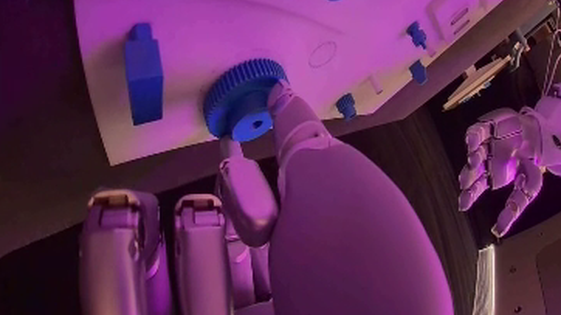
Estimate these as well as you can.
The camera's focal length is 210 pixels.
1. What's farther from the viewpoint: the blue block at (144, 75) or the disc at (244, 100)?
the disc
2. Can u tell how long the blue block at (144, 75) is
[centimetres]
3.1 centimetres
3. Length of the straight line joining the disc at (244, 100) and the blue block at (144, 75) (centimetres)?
6.7 centimetres
